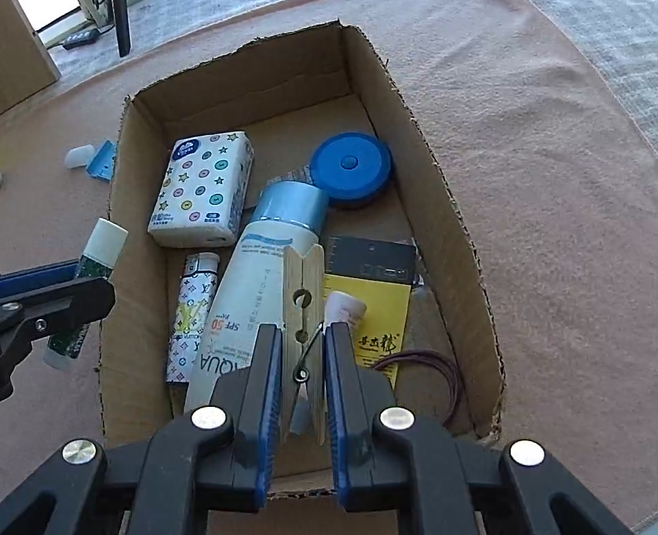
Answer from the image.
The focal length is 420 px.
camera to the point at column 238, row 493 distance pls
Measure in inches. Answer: 2.5 in
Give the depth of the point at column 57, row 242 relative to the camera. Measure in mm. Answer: 299 mm
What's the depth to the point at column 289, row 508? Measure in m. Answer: 0.192 m
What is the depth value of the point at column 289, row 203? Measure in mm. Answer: 231 mm
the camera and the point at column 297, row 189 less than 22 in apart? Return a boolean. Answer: true
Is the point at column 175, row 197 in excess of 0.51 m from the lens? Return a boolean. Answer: false
